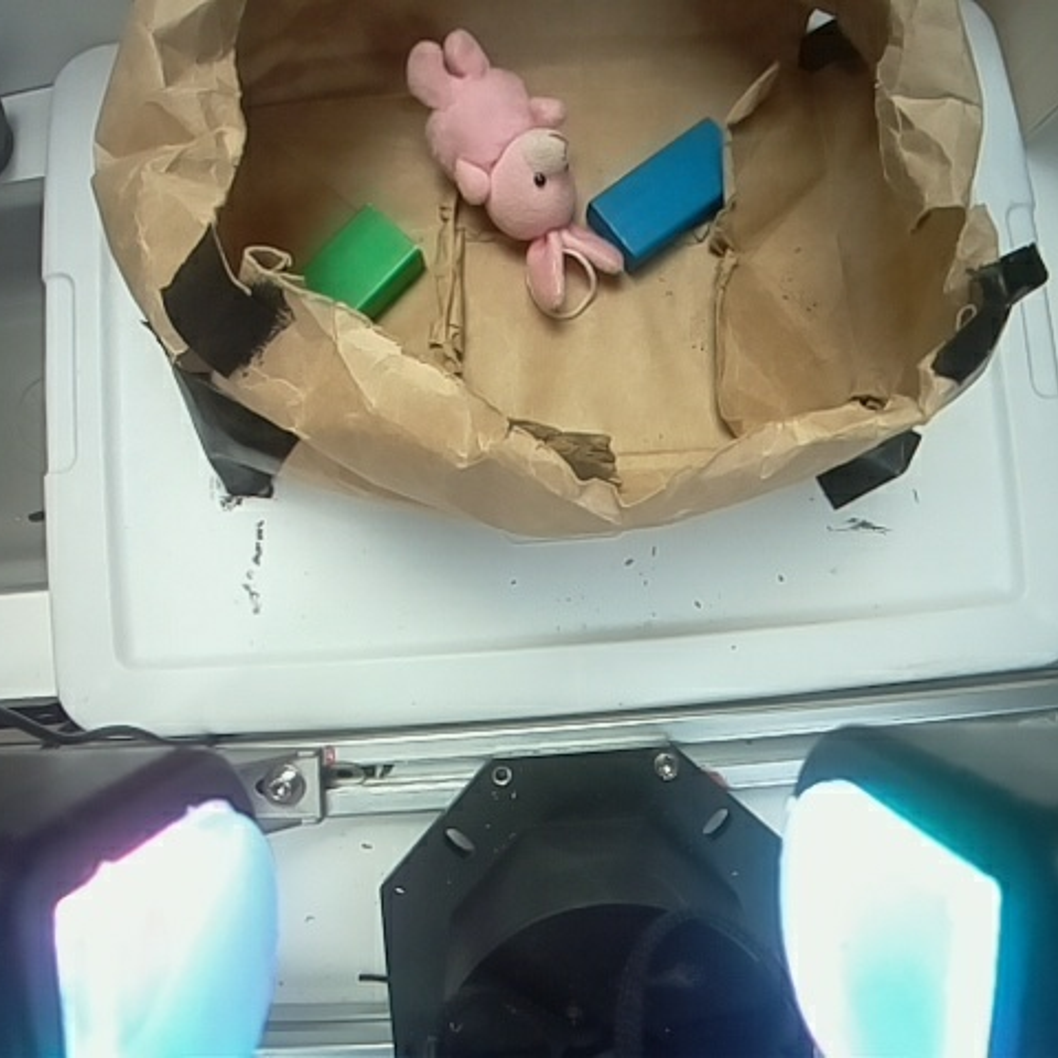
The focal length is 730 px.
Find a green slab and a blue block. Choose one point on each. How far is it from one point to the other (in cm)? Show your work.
Green slab: pixel (364, 258), depth ≈ 27.0 cm
Blue block: pixel (662, 190), depth ≈ 27.3 cm
Gap across the image ≈ 11.6 cm
Depth gap = 27.3 − 27.0 = 0.3 cm
Straight-line distance = √(gap across the image² + depth gap²) = √(11.6² + 0.3²) = 11.6 cm
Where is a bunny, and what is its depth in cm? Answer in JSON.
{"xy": [499, 159], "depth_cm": 25.8}
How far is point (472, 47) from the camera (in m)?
0.25
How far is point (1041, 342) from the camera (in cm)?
28.2
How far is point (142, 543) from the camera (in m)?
0.28
